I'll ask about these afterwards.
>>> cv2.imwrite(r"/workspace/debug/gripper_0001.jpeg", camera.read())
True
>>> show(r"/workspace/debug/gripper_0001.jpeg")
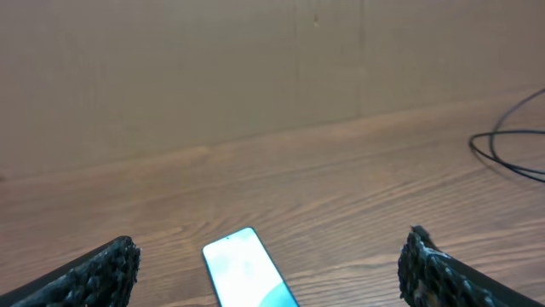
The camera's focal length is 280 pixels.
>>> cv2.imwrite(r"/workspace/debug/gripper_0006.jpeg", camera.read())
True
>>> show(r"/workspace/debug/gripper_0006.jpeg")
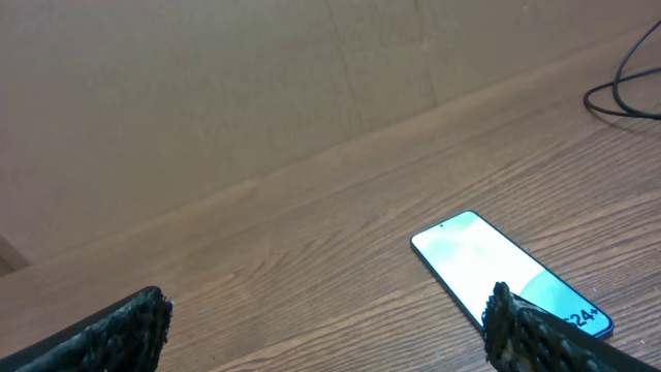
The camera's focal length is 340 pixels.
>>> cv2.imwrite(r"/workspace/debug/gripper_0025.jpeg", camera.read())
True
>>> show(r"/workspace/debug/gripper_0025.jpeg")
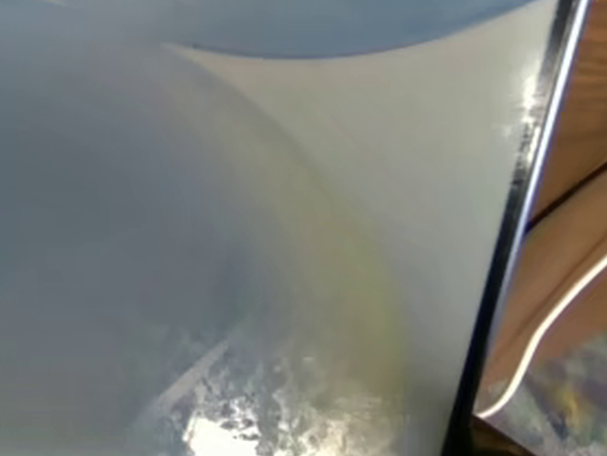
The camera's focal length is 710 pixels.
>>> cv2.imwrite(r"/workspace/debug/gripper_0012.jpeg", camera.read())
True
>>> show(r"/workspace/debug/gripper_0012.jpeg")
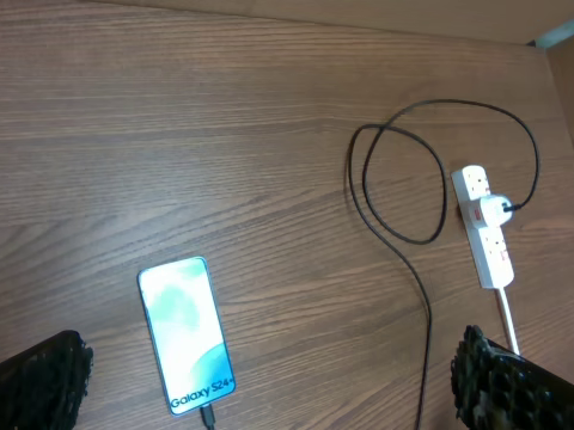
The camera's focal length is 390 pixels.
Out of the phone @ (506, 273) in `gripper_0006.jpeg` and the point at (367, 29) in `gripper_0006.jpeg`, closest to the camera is the phone @ (506, 273) in `gripper_0006.jpeg`.
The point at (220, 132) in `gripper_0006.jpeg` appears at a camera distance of 23 in.
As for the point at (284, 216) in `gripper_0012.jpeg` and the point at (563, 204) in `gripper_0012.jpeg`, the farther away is the point at (563, 204) in `gripper_0012.jpeg`.
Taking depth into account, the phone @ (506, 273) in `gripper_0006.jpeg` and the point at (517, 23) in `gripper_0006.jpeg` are 21 in apart.
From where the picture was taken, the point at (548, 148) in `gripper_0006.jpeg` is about 16 in away.
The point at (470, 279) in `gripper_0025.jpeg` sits 3 in from the camera.
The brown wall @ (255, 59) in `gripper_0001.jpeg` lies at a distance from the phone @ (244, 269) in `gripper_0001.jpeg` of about 16 in.
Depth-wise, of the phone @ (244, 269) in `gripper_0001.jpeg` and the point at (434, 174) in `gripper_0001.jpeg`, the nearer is the phone @ (244, 269) in `gripper_0001.jpeg`.
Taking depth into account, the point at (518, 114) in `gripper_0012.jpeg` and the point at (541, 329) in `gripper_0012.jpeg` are 17 in apart.
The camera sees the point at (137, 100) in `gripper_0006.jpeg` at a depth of 21 in.
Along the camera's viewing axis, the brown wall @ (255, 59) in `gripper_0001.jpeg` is 22 in out.
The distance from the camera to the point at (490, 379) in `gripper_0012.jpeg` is 3 in.
